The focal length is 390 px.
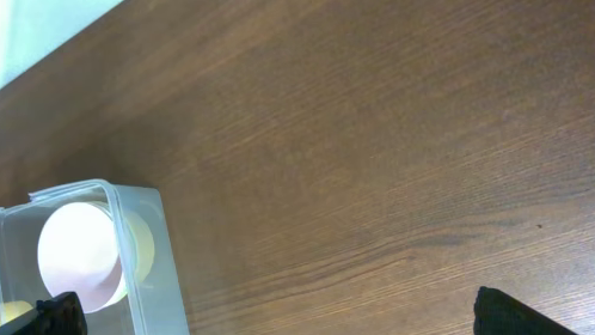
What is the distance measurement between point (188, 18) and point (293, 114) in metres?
0.182

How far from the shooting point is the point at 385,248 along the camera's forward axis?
1.277 ft

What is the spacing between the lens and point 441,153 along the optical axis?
1.245 ft

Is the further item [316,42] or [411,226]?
[316,42]

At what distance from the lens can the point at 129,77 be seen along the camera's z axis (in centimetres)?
48.2

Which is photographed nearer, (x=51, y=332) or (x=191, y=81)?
(x=51, y=332)

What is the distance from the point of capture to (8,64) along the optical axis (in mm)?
504

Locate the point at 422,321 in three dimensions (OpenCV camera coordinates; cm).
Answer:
(11.9, 14.7, 37.8)

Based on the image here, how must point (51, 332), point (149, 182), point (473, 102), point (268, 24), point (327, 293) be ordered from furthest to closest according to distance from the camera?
point (149, 182)
point (268, 24)
point (327, 293)
point (473, 102)
point (51, 332)

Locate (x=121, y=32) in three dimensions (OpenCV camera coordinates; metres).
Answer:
(-0.229, -0.175, 0.488)

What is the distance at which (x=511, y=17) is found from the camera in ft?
1.207

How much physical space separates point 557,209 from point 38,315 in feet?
1.290

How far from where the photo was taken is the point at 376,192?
39.4 centimetres

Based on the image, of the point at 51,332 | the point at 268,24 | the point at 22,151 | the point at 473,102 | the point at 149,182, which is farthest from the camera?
the point at 22,151

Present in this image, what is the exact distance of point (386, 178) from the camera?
0.392 metres

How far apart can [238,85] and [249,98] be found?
0.068ft

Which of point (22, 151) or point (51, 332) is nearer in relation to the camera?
point (51, 332)

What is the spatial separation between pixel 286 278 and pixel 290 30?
26.8 centimetres

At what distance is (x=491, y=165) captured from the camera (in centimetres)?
36.7

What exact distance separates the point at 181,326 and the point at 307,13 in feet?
1.241

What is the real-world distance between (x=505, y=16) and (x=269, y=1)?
23.7cm

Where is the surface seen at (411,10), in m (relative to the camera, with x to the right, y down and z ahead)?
(0.112, -0.156, 0.392)

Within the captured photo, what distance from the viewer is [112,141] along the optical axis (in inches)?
19.10
